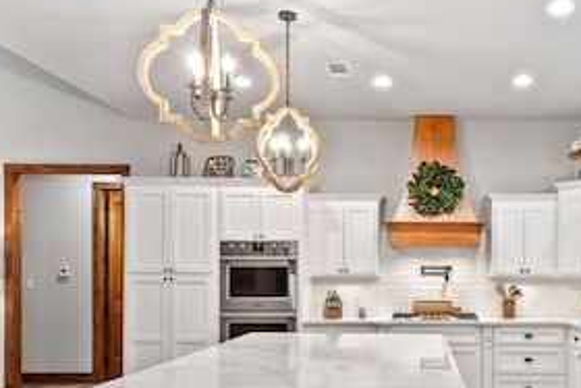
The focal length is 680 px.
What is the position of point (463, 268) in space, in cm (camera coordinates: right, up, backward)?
(176, -75, -667)

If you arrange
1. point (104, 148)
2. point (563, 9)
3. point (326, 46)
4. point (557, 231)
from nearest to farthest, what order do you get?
1. point (563, 9)
2. point (326, 46)
3. point (557, 231)
4. point (104, 148)

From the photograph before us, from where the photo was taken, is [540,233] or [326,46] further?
[540,233]

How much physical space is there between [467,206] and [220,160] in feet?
8.01

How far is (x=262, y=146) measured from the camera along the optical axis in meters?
4.22

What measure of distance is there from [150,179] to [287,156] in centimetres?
266

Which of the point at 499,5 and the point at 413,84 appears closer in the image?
the point at 499,5

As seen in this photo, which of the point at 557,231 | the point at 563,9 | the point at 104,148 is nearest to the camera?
the point at 563,9

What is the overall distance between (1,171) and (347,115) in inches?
140

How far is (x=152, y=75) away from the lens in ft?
19.7

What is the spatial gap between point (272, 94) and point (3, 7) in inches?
87.1

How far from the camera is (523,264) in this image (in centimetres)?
623

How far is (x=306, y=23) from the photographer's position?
15.1ft

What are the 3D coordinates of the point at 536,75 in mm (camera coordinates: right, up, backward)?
(1969, 949, -5324)

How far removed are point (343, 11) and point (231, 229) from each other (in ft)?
8.98

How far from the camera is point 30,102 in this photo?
24.8 feet

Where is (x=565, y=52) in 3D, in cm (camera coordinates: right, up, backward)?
(199, 102, -479)

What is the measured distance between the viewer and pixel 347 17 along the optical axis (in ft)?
14.6

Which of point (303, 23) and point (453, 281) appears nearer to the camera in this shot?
point (303, 23)

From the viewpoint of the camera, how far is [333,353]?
3290 mm

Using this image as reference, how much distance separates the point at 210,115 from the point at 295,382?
1.21 m

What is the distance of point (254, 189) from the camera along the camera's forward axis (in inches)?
256

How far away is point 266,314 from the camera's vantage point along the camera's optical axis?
636cm
